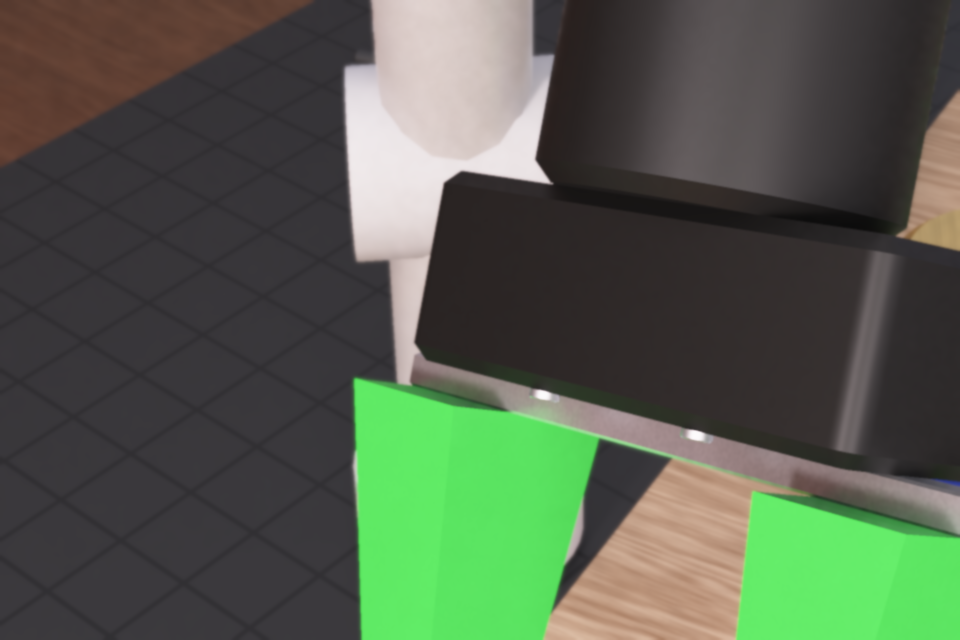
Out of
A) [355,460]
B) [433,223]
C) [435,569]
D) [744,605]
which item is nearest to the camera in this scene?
[744,605]

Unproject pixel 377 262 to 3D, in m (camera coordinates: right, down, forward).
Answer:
(-0.040, -0.022, 0.820)

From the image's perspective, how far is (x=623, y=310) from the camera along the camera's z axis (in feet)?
1.055

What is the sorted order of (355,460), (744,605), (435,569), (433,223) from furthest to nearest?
(355,460) > (433,223) > (435,569) > (744,605)

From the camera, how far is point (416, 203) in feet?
1.917

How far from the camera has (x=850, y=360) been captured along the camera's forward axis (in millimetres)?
288

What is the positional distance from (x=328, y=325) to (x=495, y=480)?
0.436m

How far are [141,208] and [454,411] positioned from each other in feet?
1.727

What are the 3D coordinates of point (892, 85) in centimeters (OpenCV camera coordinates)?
(6.1, -3.5, 31.1)

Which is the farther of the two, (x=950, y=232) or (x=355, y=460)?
(x=355, y=460)

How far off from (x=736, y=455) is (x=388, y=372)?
1.487 ft

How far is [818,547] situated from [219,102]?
2.170 ft

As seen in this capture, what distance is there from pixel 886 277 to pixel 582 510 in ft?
1.326

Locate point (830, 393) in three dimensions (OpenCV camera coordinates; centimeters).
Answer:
(4.8, 1.0, 29.0)

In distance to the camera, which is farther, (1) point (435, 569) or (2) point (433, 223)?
(2) point (433, 223)

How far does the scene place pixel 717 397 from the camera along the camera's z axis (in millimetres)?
305

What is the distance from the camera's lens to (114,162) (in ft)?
2.895

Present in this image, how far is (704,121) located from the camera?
0.304 metres

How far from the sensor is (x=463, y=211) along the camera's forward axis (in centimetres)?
35.2

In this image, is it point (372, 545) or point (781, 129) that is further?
point (372, 545)

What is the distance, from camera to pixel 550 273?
33.5 cm

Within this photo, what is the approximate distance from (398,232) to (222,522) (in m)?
0.159

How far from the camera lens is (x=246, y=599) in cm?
67.5
